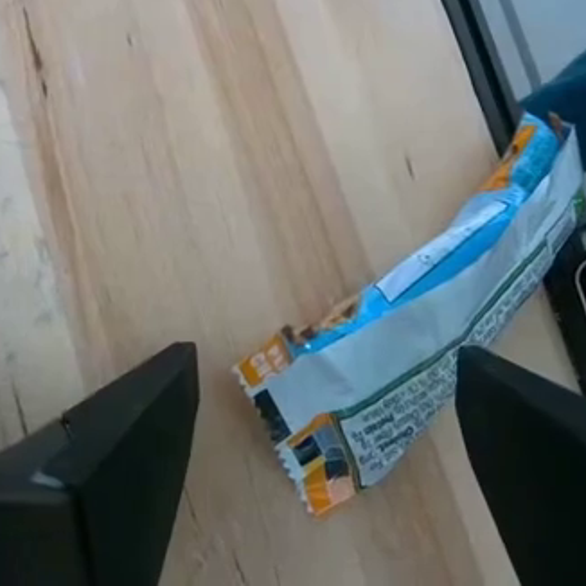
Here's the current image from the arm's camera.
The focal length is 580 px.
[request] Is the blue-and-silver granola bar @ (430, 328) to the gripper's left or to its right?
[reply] Right
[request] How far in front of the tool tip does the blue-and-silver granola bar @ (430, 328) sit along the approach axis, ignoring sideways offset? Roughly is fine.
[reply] 1cm
